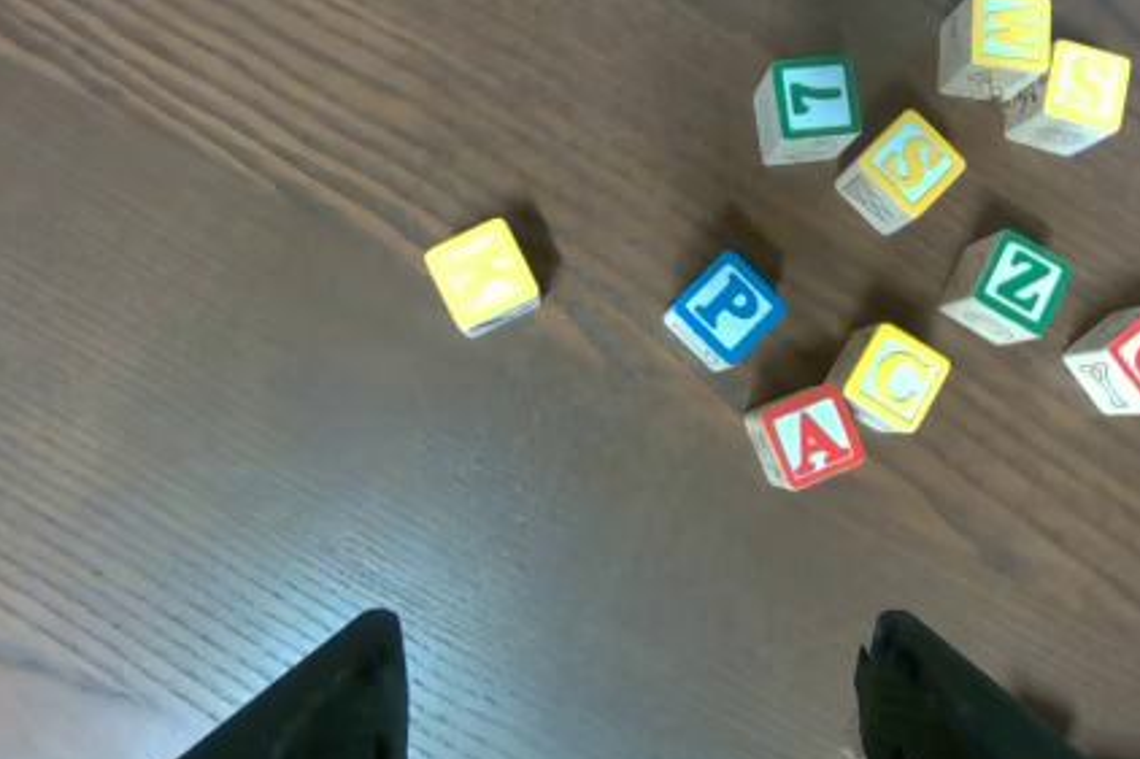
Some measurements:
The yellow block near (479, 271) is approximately 30 mm in width.
